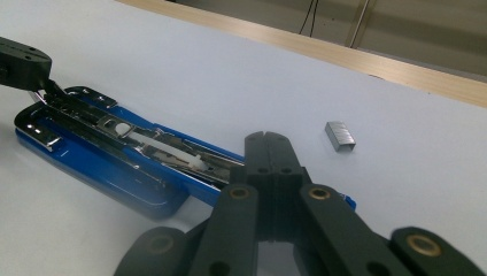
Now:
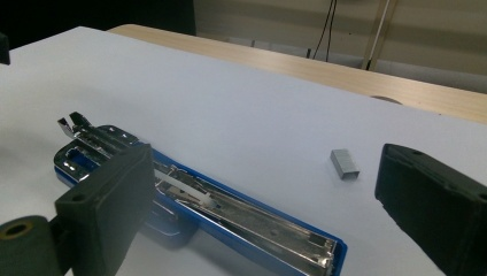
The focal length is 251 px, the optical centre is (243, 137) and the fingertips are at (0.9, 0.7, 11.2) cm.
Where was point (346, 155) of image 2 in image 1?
[342, 127]
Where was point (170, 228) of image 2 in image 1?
[156, 197]
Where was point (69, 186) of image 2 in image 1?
[34, 152]
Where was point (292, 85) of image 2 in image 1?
[282, 57]
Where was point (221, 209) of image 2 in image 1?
[213, 171]
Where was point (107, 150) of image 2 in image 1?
[79, 114]
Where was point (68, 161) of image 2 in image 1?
[32, 123]
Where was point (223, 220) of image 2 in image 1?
[217, 181]
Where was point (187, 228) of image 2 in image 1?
[175, 197]
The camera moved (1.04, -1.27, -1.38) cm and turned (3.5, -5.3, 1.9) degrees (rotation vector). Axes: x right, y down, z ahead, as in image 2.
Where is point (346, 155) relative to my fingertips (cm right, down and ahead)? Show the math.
Same point in image 1: (342, 127)
Lens distortion: small
Corrected for the turn = (342, 127) rotated by (-3.5, 5.3, -1.9) degrees = (370, 138)
Shift in x = 370 - 346 = 24 px
Pixels from centre = 370 - 243 = 127 px
Depth = (focal length * move right - pixels from centre * move ahead) / shift = (251 * 1.04 - 127 * (-1.38)) / 24 = (261.04 - (-175.26)) / 24 = 436.3 / 24 = 18.2 cm
Right of the camera = (x - centre x) * depth / focal length = (346 - 243) * 18.2 / 251 = 7.5 cm
Down from the camera = (y - centre y) * depth / focal length = (155 - 137) * 18.2 / 251 = 1.3 cm
From the fingertips = (right, down, depth) - fingertips = (7.5, 1.3, 18.2) - (0.9, 0.7, 11.2) = (6.6, 0.6, 7.0) cm
Is that point where the fingertips would close? no
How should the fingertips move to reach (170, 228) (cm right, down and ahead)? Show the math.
Same point in image 1: (156, 197)
Lens distortion: small
Corrected for the turn = (156, 197) rotated by (-3.5, 5.3, -1.9) degrees = (182, 214)
Shift in y = 214 - 228 = -14 px
Pixels from centre = 214 - 137 = 77 px
Depth = (focal length * move down - pixels from centre * move ahead) / shift = (251 * (-1.27) - 77 * (-1.38)) / (-14) = (-318.77 - (-106.26)) / (-14) = -212.51 / (-14) = 15.2 cm
Right of the camera = (x - centre x) * depth / focal length = (170 - 243) * 15.2 / 251 = -4.4 cm
Down from the camera = (y - centre y) * depth / focal length = (228 - 137) * 15.2 / 251 = 5.5 cm
From the fingertips = (right, down, depth) - fingertips = (-4.4, 5.5, 15.2) - (0.9, 0.7, 11.2) = (-5.3, 4.8, 4.0) cm
Is that point where the fingertips would close? no
